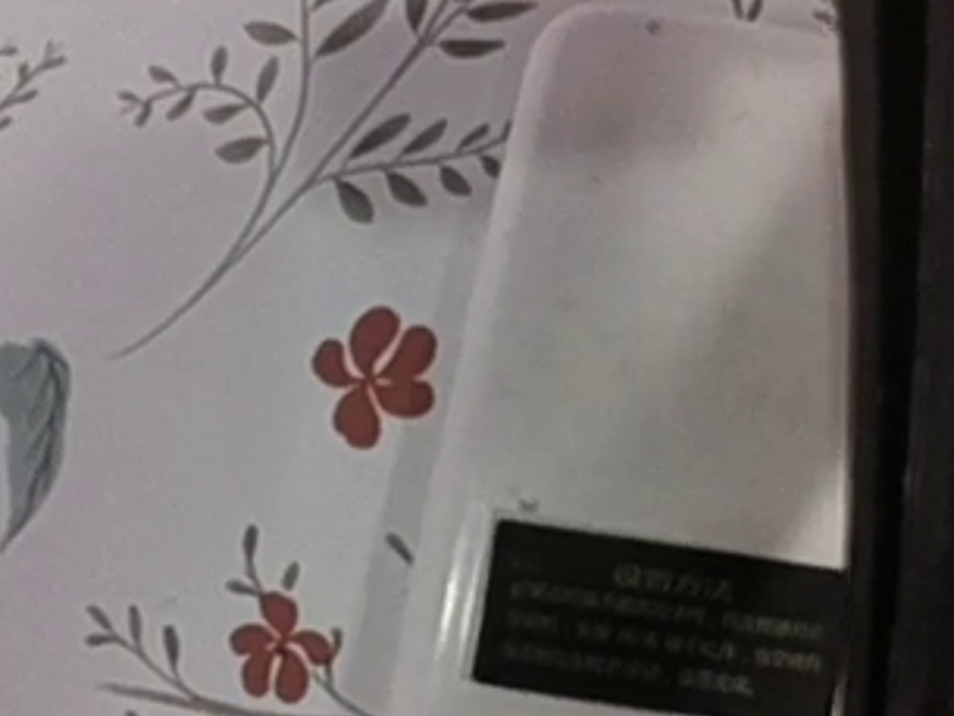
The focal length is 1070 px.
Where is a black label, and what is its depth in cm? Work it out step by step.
Pixel: (611, 620)
Edges: (649, 707), (673, 550)
Size in the image = sqrt((673 - 649)^2 + (707 - 550)^2) = 159 px
True size ≈ 1.6 cm
Distance from the camera = focal length * true size / size in the image = 1070 * 1.6 / 159 = 10.8 cm
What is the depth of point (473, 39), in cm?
13.9
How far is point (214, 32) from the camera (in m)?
0.140
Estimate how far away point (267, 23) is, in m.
0.140
